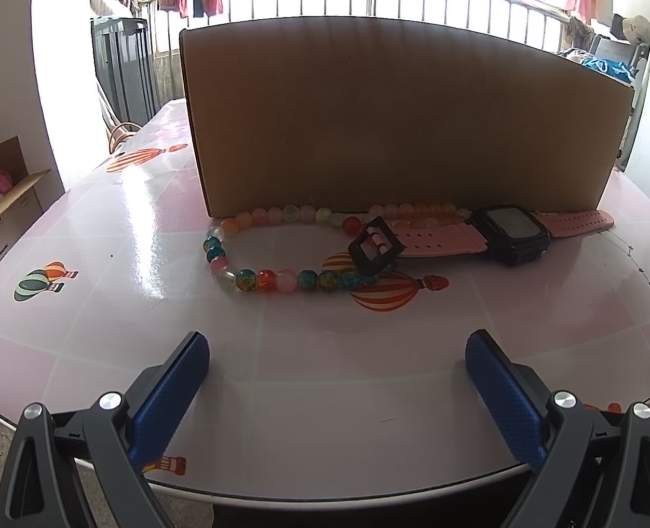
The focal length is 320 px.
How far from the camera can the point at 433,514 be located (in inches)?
3.29

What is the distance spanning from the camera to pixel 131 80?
105.0 cm

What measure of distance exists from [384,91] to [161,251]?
6.88 inches

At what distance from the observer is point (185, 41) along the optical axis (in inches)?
5.29

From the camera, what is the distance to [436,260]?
0.192 m

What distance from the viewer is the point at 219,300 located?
0.167m

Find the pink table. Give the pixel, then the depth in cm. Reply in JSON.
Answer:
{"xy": [336, 363], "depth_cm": 13.8}

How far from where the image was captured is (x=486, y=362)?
108 mm

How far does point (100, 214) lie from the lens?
9.44 inches

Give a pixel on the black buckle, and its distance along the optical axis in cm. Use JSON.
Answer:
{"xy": [375, 248], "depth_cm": 17.3}

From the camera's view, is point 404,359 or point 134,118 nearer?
point 404,359

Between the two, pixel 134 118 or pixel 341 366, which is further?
pixel 134 118

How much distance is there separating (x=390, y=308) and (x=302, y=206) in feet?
0.312

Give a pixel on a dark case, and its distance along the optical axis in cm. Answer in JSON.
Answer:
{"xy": [512, 230], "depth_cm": 18.5}

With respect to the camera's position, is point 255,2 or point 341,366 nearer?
point 341,366

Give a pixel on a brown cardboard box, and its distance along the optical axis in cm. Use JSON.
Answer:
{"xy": [397, 114], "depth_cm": 17.1}

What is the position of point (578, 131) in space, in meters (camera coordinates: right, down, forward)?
(0.192, -0.099, 0.171)

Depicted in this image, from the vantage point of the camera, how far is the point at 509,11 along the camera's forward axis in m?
1.338

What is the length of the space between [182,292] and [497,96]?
0.223 m

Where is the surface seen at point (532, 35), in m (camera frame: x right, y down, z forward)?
(1.407, -1.542, 1.411)

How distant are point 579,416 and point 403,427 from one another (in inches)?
2.73
